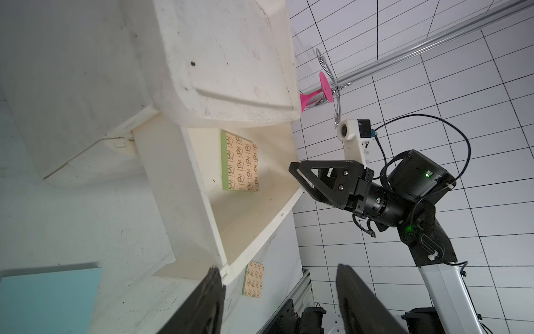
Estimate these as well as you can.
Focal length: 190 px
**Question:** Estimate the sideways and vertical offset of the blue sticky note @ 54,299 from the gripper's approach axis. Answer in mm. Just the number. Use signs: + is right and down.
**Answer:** -245, 128

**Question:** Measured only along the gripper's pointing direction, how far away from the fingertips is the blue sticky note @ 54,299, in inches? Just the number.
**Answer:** 2.4

